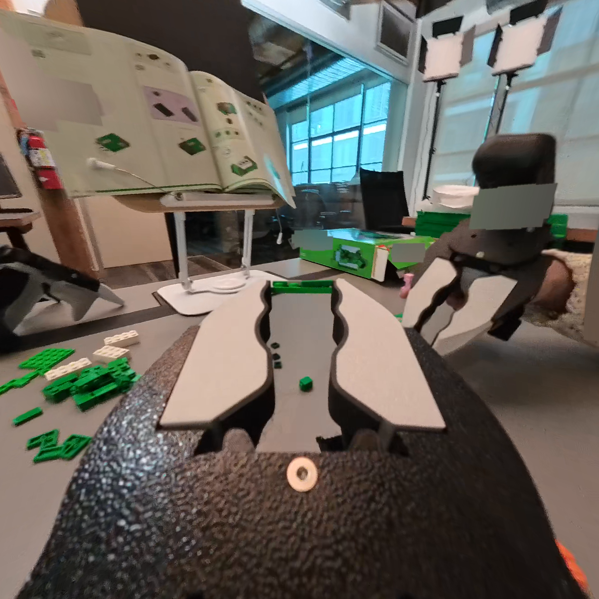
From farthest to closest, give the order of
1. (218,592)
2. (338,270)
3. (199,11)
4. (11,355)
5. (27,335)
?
(338,270) > (199,11) > (27,335) > (11,355) > (218,592)

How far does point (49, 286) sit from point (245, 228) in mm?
318

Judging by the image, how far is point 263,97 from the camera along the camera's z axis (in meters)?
0.499

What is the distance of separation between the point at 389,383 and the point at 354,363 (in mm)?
12

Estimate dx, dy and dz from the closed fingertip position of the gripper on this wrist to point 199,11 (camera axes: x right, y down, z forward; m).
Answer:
(-0.157, -0.442, 0.249)

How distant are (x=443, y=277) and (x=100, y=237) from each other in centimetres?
386.9

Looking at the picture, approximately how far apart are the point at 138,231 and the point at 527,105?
5143 millimetres

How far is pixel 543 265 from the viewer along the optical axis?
0.200 meters

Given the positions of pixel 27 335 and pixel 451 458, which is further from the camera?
pixel 27 335

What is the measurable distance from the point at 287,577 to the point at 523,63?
97.23 inches

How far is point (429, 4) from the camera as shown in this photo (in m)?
3.270

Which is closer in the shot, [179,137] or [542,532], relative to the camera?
[542,532]

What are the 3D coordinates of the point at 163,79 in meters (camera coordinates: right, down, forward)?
(-0.178, -0.288, 0.328)

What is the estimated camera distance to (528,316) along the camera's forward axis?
0.268 m

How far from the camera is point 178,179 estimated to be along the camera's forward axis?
33.9 centimetres

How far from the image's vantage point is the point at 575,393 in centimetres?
23.1

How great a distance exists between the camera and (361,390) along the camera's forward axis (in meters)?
0.071

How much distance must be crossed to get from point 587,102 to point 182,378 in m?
4.694

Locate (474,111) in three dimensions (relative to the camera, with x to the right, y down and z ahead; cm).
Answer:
(244.5, -262.4, 351.5)

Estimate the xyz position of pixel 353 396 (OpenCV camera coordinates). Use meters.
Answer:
(0.015, 0.026, 0.069)

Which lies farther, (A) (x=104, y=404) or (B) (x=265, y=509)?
(A) (x=104, y=404)

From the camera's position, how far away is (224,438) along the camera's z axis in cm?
6.4

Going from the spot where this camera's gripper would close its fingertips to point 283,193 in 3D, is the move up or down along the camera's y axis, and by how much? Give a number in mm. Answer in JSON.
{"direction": "up", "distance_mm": 186}

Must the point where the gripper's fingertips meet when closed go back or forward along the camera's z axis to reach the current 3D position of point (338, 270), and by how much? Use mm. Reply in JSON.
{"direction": "forward", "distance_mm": 474}

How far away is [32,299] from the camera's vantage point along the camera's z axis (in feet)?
1.056

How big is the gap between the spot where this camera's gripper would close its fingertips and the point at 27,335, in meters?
0.394

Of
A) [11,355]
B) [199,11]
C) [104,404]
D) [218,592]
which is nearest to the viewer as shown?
[218,592]
